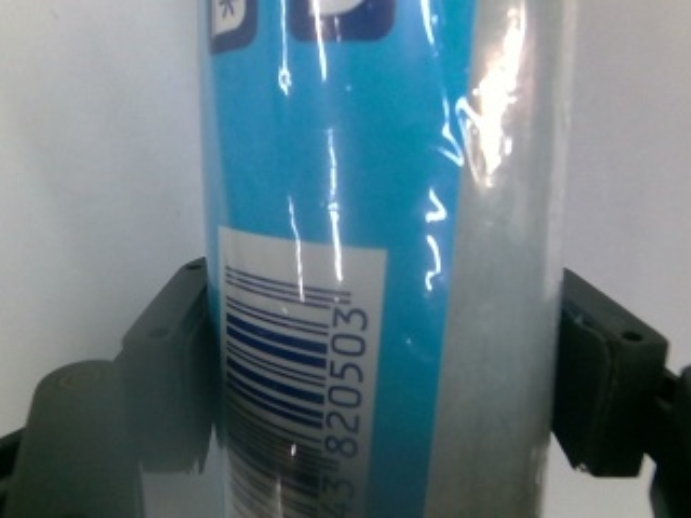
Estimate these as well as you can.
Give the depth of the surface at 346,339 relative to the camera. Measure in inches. 2.6 in
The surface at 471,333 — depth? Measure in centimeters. 6.9 cm
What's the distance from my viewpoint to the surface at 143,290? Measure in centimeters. 14.6 cm
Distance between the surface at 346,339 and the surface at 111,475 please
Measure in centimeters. 3.3 cm
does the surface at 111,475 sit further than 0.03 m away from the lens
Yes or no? yes
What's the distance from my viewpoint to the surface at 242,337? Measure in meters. 0.071 m
